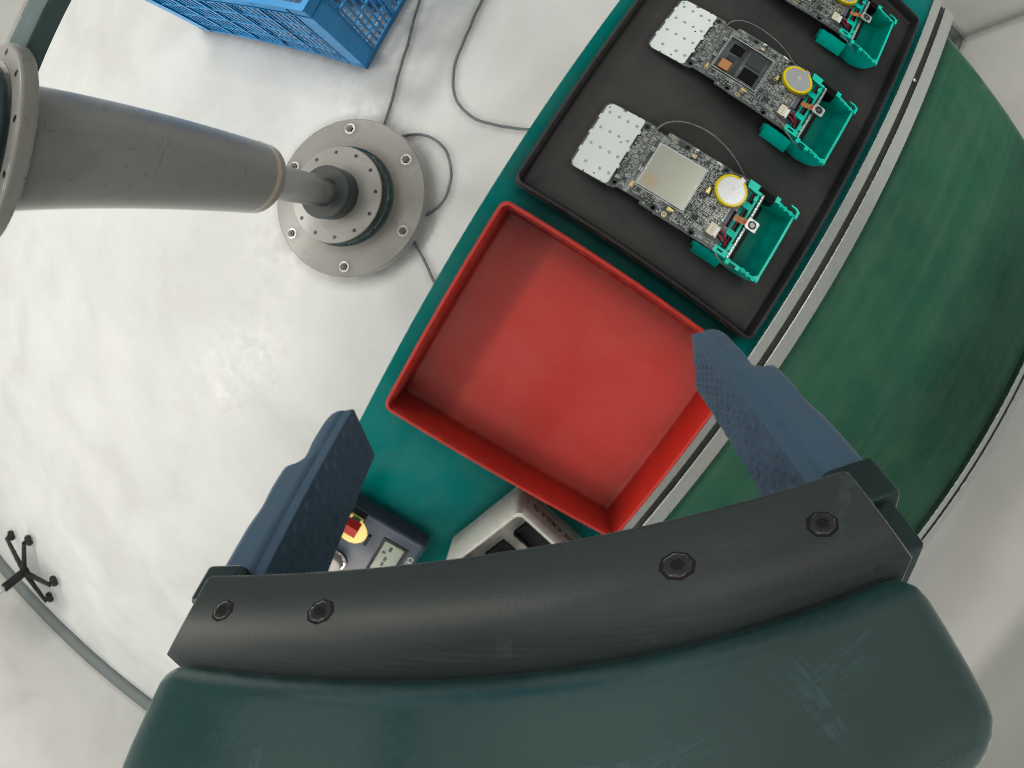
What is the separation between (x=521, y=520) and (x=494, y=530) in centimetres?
5.4

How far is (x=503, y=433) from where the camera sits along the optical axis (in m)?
0.386

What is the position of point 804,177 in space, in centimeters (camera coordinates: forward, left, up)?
(31.2, -23.4, 16.5)

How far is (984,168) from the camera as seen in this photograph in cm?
28.7

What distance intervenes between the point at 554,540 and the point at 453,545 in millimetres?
94

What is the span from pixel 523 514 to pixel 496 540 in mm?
78

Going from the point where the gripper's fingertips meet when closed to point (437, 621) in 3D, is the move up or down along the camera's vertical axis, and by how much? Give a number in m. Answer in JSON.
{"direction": "down", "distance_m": 0.026}

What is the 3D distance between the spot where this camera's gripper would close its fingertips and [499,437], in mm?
238

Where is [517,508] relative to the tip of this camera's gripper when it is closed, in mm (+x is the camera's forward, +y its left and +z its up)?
(207, -1, -90)

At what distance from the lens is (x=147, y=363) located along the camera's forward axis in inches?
47.90

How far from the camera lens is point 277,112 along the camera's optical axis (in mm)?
1001

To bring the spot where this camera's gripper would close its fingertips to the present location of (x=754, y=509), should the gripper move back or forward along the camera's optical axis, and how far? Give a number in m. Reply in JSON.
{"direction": "back", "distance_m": 0.093}

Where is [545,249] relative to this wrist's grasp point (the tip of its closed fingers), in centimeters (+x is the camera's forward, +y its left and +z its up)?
(19.2, -2.1, 10.3)

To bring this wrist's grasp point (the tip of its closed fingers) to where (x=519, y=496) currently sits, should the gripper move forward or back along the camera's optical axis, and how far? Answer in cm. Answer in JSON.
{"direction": "forward", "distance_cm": 22.5}

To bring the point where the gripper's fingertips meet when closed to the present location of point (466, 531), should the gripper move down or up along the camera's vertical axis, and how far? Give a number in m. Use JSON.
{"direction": "down", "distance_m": 0.123}

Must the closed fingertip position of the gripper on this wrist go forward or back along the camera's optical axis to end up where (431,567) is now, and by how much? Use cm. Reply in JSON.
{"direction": "back", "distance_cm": 8.7}

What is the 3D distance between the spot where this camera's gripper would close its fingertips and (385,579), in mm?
93

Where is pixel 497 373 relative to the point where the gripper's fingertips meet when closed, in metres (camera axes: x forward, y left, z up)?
(0.220, 0.015, 0.013)

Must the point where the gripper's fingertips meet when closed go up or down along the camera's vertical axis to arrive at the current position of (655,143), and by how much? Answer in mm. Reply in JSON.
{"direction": "up", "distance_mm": 177}

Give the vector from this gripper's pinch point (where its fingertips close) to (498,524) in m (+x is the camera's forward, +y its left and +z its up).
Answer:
(0.208, 0.014, -0.103)
